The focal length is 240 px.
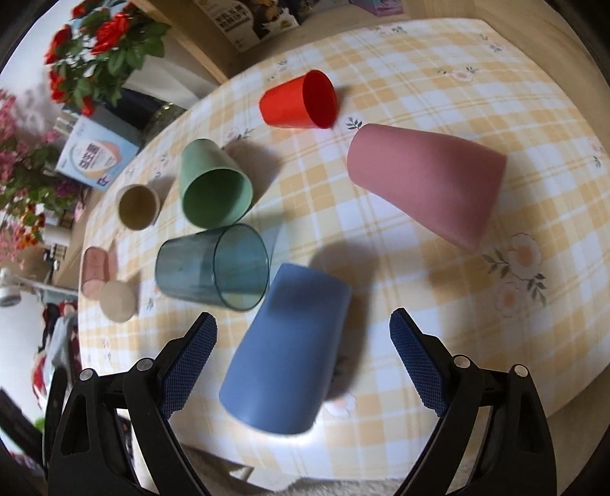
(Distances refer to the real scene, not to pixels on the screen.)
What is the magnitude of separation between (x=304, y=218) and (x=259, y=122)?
16.5cm

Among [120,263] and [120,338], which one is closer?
[120,338]

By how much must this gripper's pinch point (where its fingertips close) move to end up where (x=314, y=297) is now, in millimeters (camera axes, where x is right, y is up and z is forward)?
(7, 11, 8)

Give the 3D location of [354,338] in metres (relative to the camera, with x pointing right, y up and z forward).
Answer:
(0.041, -0.064, 0.167)

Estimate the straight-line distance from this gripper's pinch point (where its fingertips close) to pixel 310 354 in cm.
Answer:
2.2

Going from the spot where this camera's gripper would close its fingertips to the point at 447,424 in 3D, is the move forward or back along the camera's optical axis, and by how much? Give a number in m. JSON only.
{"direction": "back", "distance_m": 0.087}

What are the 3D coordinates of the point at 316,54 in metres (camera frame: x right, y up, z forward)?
(0.025, 0.315, 0.275)

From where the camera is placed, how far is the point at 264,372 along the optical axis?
120 mm

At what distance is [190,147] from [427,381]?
290mm

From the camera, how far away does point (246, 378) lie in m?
0.12

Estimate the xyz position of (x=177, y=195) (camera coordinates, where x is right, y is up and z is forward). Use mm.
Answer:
(-183, 85, 307)

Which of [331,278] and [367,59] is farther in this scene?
[367,59]

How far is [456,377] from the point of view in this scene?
60mm

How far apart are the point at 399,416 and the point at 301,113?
27.1 cm

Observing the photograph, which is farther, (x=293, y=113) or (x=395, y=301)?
(x=293, y=113)

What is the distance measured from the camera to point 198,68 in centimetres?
32.6

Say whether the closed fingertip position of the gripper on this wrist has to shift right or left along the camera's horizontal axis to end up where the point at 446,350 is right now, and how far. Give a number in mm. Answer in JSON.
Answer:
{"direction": "right", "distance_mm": 56}

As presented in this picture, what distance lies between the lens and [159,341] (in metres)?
0.25

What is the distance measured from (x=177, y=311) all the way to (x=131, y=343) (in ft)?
0.48

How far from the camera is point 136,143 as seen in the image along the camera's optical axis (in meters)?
0.50

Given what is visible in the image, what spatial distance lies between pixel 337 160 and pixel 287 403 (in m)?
0.20

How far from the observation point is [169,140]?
380 millimetres

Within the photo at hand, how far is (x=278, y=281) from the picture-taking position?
149 mm

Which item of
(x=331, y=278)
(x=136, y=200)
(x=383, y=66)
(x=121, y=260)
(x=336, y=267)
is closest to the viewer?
(x=331, y=278)

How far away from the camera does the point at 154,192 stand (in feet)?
0.99

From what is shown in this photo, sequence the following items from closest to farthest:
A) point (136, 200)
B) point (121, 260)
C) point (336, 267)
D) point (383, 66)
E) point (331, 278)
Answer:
point (331, 278)
point (336, 267)
point (383, 66)
point (136, 200)
point (121, 260)

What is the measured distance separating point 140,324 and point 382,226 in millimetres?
344
